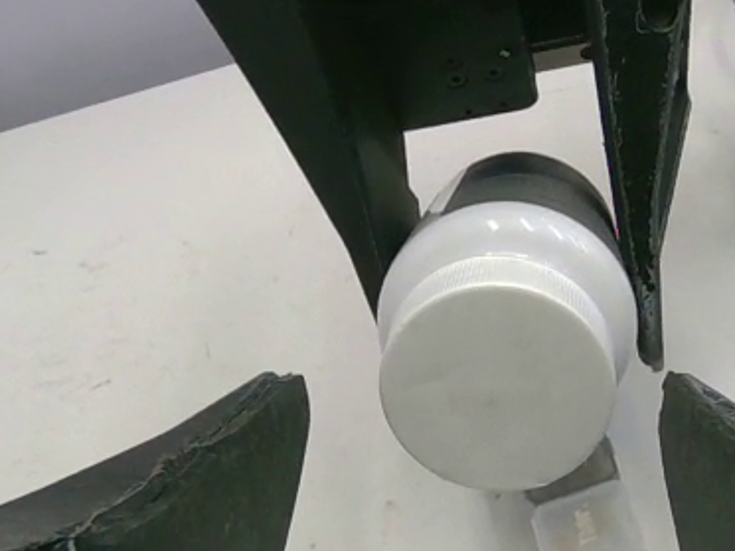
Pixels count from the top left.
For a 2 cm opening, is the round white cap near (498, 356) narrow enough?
nope
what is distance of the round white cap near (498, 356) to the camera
The round white cap near (498, 356) sits about 124 mm away.
